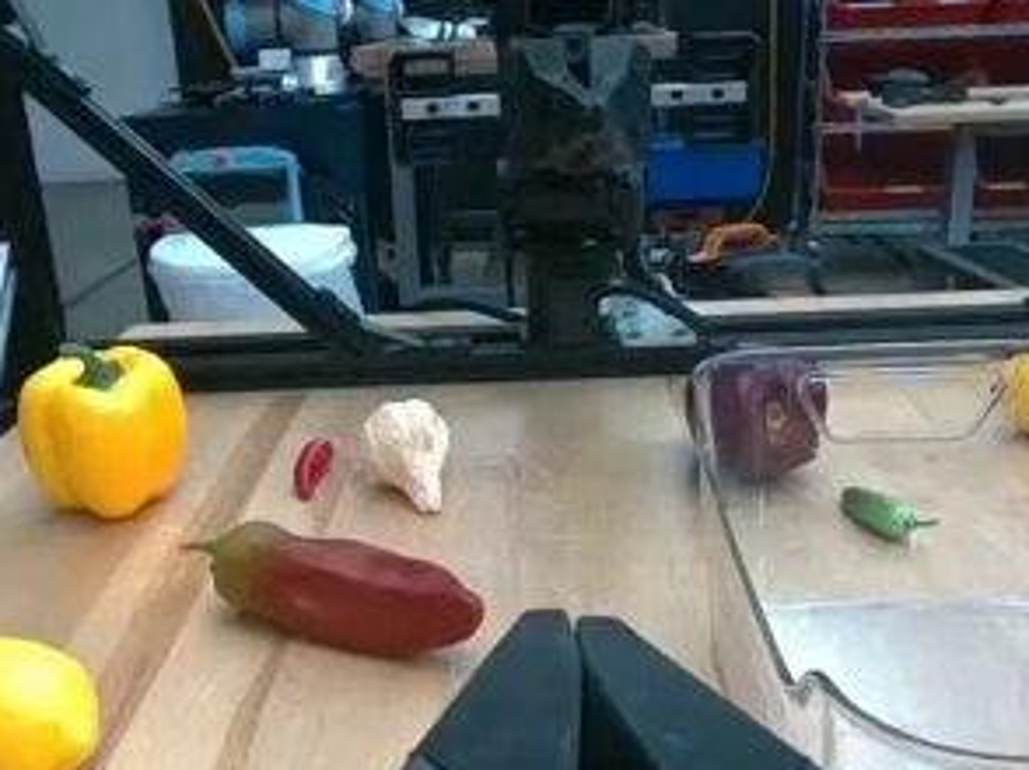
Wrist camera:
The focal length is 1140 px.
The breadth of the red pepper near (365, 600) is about 0.042 metres.
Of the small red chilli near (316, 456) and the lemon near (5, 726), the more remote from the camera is the small red chilli.
